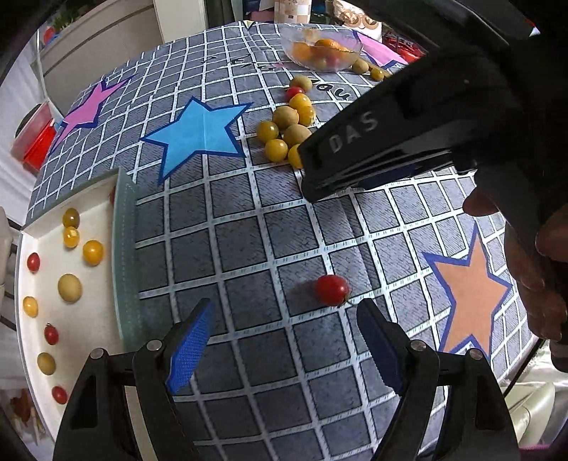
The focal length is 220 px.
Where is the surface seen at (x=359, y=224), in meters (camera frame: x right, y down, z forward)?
(0.060, -0.014, 0.172)

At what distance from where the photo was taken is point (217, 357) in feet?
0.442

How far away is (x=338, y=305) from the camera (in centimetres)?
13.7

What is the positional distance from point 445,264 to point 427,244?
28 mm

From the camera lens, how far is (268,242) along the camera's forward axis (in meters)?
0.164

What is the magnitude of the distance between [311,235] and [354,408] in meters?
0.142

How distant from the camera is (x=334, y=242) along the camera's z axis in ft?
0.545

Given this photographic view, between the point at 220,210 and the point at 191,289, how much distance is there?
0.218 feet

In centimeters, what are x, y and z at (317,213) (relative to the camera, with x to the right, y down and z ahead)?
(2.5, -2.3, 17.3)

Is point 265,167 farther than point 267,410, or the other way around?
point 265,167

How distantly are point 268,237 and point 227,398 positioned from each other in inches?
5.00

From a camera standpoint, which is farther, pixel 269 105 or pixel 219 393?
pixel 269 105

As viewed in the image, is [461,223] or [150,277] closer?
[150,277]

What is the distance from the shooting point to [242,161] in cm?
18.7

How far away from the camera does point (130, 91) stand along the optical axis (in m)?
0.236

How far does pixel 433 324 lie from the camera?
14.7 cm

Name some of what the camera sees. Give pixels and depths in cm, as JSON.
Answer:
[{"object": "lone red cherry tomato", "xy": [332, 289], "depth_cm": 13.6}, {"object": "white tray", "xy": [103, 301], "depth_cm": 13.5}]

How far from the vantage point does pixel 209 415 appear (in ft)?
0.387
